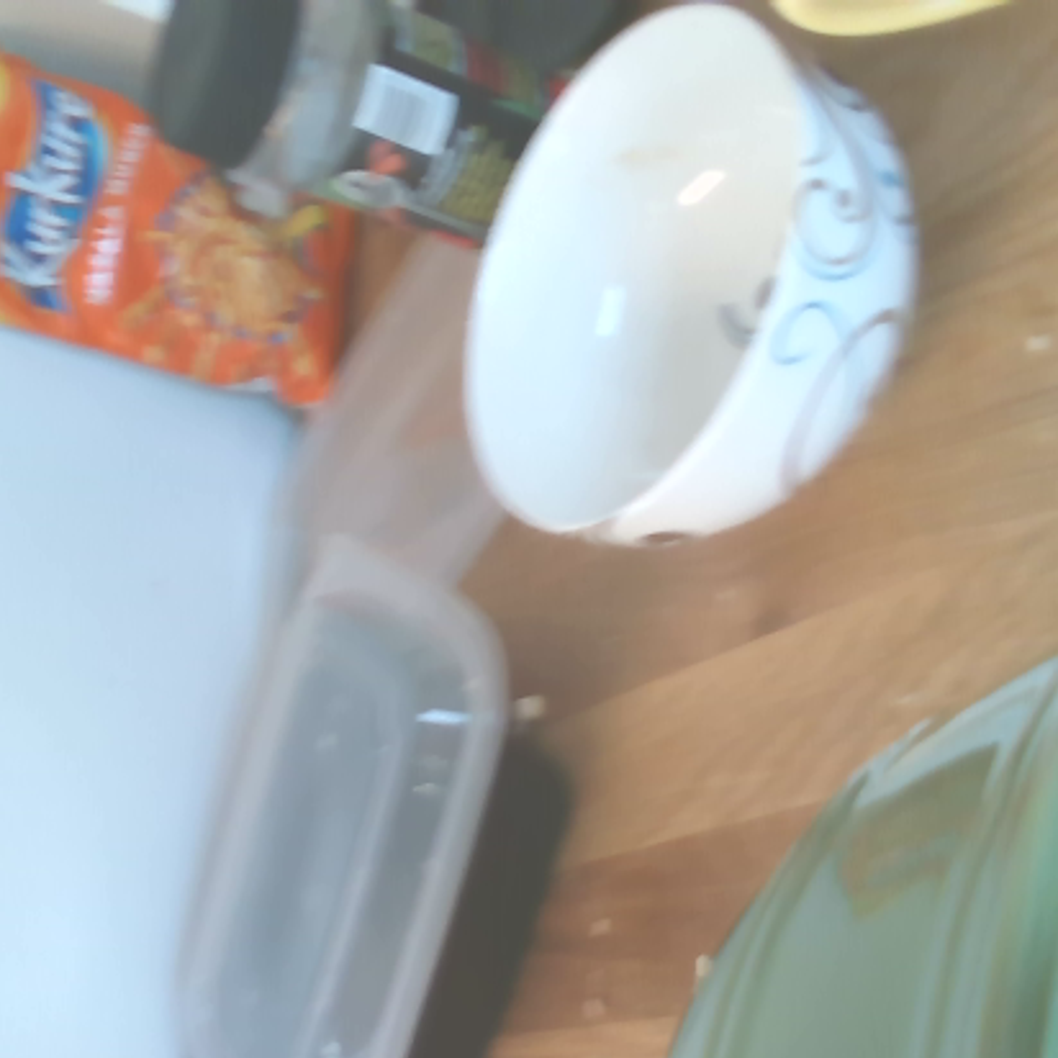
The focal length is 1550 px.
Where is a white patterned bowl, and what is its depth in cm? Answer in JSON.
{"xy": [692, 301], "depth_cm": 47.2}
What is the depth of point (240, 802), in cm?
57.1
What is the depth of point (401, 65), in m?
0.48
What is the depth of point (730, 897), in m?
0.43
